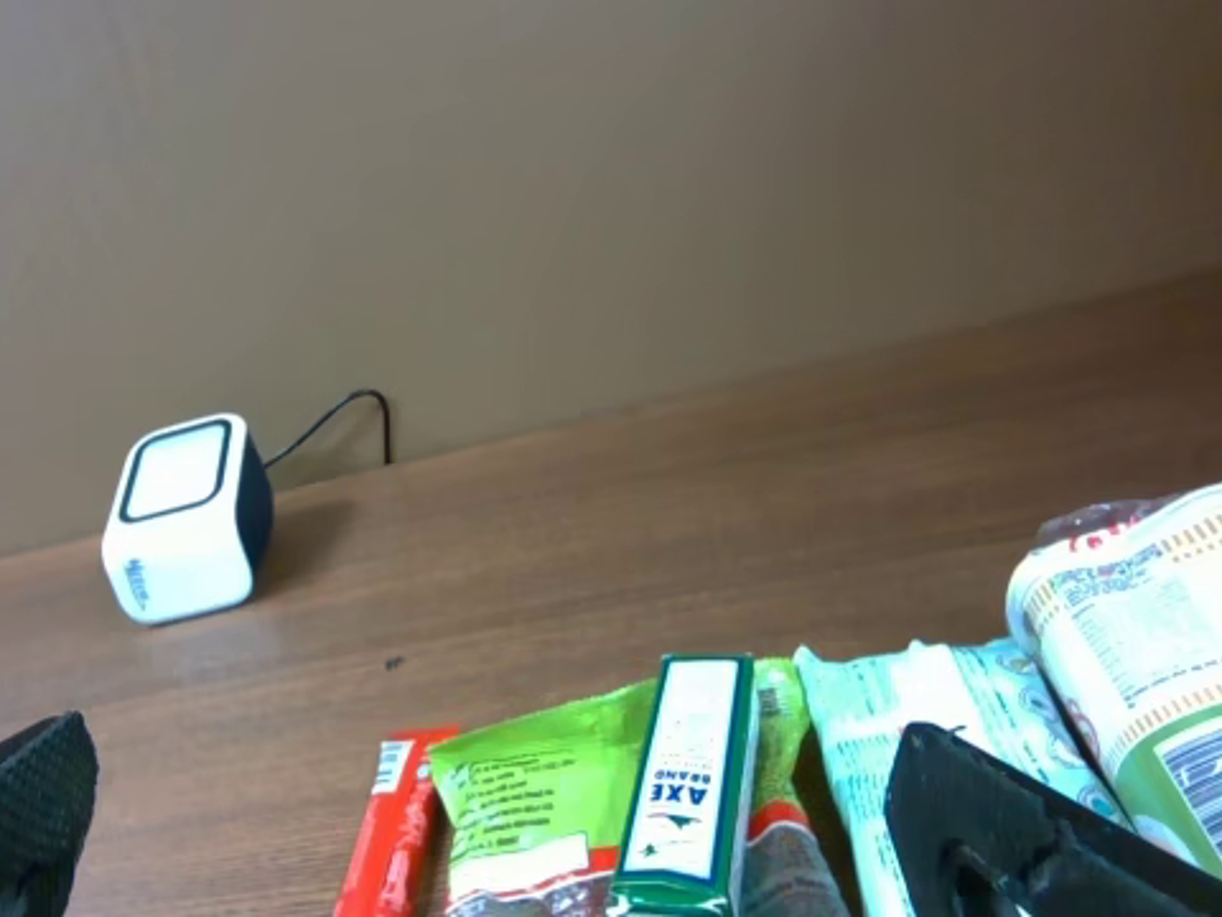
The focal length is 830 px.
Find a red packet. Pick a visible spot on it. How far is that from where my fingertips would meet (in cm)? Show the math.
Where the fingertips would meet: pixel (489, 759), depth ≈ 9.5 cm
Red packet: pixel (400, 816), depth ≈ 31.8 cm
Ahead = object depth - fingertip depth = 31.8 - 9.5 = 22.3 cm
Right of the fingertips ≈ -3.5 cm
Down from the fingertips ≈ 10.4 cm
Straight-line distance = sqrt(ahead^2 + right^2 + down^2) = sqrt(22.3^2 + (-3.5)^2 + 10.4^2) = 24.9 cm
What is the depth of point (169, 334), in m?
0.61
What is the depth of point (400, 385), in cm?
62.2
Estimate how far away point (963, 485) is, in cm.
43.0
